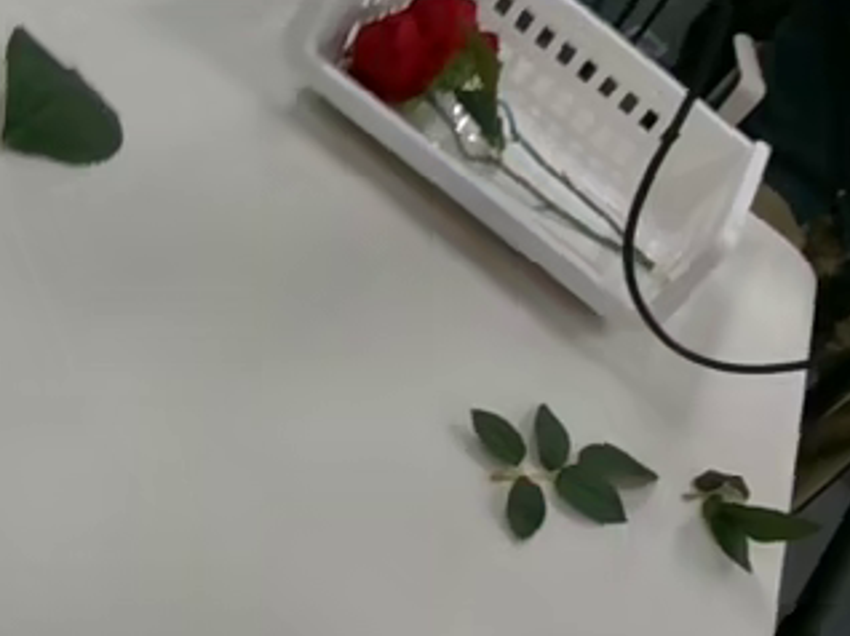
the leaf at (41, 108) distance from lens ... 61.3 centimetres
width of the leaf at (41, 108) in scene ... 7.0 centimetres
